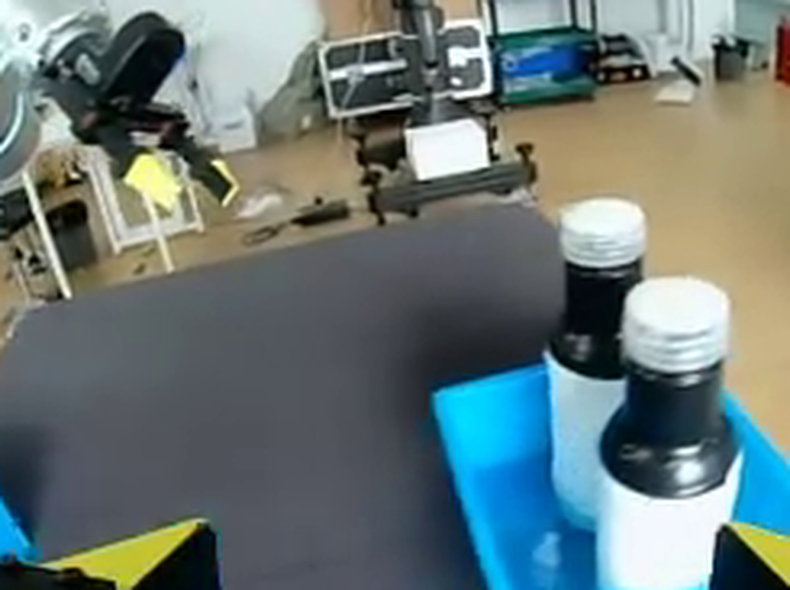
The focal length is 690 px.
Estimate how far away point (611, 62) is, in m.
4.240
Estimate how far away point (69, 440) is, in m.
0.512
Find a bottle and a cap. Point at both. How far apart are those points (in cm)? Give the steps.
Bottle: pixel (672, 446), depth: about 26.0 cm
Cap: pixel (678, 317), depth: about 24.5 cm
Offset across the image: about 5.2 cm
Depth offset = 26.0 - 24.5 = 1.5 cm
Straight-line distance = sqrt(offset across the image^2 + depth offset^2) = sqrt(5.2^2 + 1.5^2) = 5.4 cm
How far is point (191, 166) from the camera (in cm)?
55.3
